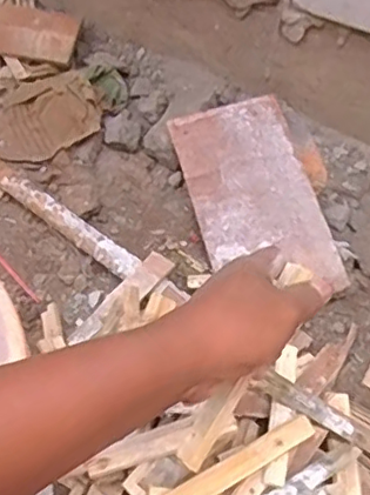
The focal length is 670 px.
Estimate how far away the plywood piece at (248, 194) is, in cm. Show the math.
Endpoints: (265, 95), (332, 294)
Actual size ≈ 28.8 cm
Apparent size = sqrt((332 - 265)^2 + (294 - 95)^2) = 210 px
Depth = focal length * actual size / apparent size = 670 * 28.8 / 210 = 91.9 cm
